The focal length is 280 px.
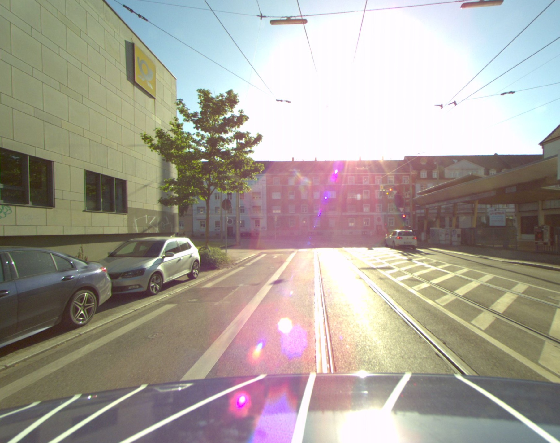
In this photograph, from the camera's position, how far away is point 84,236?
40.3 feet

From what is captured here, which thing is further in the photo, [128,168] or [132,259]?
[128,168]

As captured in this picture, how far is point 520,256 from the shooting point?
528 inches

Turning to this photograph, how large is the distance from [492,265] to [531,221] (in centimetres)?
2455

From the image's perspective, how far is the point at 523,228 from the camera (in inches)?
1150

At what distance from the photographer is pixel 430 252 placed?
694 inches

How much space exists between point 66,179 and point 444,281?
44.9 feet

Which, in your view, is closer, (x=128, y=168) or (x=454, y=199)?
(x=128, y=168)

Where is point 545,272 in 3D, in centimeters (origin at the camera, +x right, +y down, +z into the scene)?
(1016, 194, 951)

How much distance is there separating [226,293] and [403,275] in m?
5.89

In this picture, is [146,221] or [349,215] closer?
[146,221]

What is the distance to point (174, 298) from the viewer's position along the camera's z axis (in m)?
7.96

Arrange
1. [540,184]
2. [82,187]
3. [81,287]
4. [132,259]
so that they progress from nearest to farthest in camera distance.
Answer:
[81,287]
[132,259]
[82,187]
[540,184]

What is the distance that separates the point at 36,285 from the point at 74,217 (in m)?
8.33

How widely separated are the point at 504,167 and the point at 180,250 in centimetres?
8048

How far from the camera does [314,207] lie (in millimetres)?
67897

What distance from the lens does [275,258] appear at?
55.0ft

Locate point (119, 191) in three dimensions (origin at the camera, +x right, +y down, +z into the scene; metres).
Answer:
(-7.66, -1.40, 14.87)

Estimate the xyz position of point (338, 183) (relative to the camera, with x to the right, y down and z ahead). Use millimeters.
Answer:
(14412, -8949, 66824)

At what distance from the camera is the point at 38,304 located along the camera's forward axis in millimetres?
4535

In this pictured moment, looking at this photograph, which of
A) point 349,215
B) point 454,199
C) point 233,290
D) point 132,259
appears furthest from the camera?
point 349,215

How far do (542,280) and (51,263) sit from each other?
12219mm

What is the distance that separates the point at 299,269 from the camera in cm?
1155
